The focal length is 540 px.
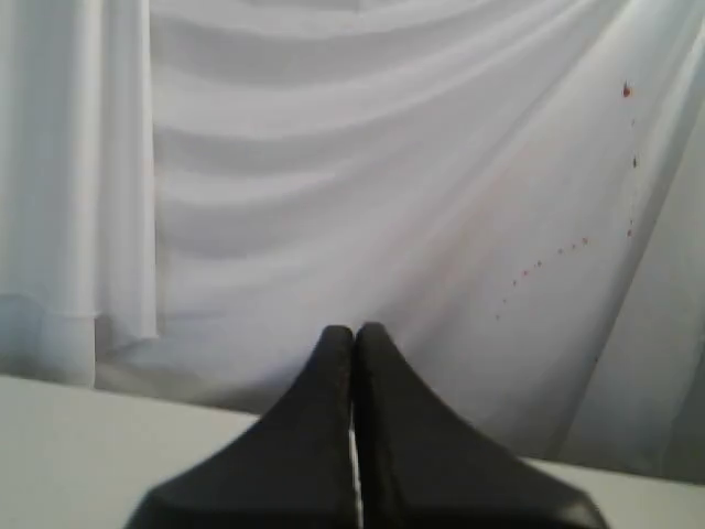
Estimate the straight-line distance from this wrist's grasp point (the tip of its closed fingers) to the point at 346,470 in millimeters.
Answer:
57

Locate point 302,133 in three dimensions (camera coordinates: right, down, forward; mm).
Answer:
(-73, -161, 822)

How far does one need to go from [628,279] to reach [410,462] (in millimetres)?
966

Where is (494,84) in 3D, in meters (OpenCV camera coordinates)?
(0.217, -0.235, 0.824)

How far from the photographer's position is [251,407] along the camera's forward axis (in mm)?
922

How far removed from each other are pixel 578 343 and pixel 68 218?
83.1 cm

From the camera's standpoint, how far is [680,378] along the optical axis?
886 mm

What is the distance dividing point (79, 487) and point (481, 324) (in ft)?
2.052

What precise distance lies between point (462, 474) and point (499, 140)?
838 millimetres

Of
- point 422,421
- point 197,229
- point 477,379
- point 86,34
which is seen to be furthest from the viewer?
point 477,379

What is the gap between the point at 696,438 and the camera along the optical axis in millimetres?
918

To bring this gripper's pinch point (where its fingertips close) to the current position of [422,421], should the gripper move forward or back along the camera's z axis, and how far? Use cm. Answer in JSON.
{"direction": "back", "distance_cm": 4.3}

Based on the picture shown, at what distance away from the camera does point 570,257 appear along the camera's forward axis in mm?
901

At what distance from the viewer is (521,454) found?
97.9 cm

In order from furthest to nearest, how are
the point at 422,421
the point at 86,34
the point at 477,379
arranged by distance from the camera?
the point at 477,379 → the point at 86,34 → the point at 422,421

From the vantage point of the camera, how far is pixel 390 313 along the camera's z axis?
0.901 metres

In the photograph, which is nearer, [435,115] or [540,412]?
[435,115]

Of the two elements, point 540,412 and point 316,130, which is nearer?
point 316,130

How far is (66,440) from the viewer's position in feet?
2.059

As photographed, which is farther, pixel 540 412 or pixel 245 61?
pixel 540 412

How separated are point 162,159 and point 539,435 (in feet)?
2.585

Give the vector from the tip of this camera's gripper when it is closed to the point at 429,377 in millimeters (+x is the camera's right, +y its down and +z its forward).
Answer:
(134, 205, 818)

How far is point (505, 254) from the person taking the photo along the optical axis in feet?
2.937

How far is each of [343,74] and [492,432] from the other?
66.2 centimetres

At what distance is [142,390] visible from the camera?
0.921m

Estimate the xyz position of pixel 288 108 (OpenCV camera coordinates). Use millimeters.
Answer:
(-94, -197, 814)

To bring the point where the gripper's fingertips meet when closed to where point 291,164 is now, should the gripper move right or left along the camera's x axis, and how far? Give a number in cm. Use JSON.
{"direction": "left", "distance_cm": 9.3}
